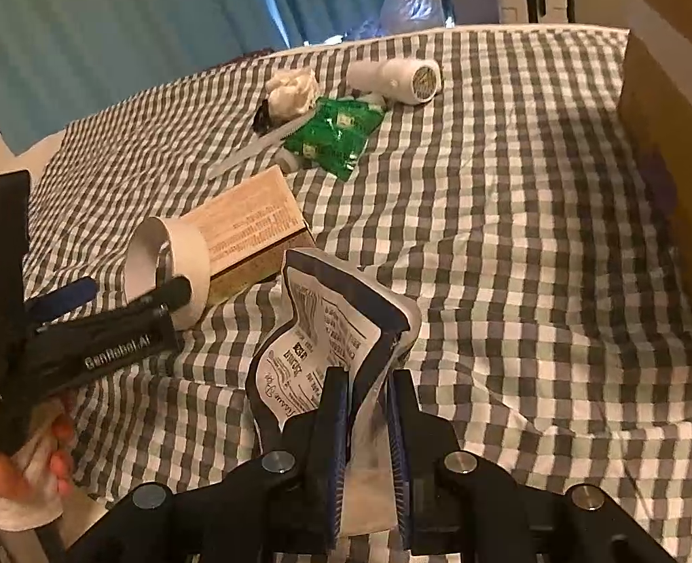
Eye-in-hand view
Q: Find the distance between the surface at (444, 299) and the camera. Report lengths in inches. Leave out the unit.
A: 9.7
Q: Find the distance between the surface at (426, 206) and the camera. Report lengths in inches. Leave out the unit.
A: 11.4
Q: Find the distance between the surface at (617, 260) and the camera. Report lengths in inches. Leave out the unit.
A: 8.7
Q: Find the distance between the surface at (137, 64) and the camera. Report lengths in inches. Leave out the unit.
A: 46.6
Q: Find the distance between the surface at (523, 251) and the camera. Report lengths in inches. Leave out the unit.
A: 9.5
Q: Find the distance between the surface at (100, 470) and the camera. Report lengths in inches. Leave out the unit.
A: 9.8
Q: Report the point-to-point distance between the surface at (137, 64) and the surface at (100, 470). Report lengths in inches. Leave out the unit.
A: 55.0
